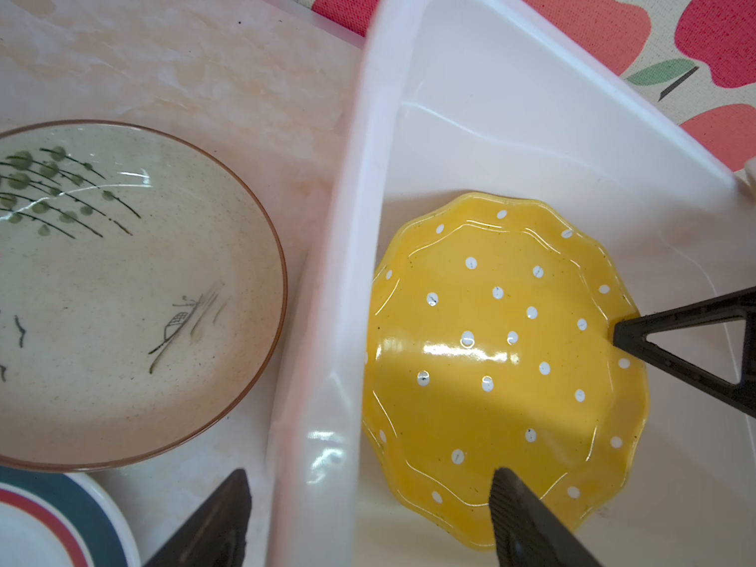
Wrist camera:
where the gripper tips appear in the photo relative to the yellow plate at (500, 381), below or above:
below
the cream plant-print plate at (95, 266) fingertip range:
20.3cm
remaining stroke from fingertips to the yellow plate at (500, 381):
8.7cm
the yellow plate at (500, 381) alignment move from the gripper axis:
right 7.3cm; down 4.0cm
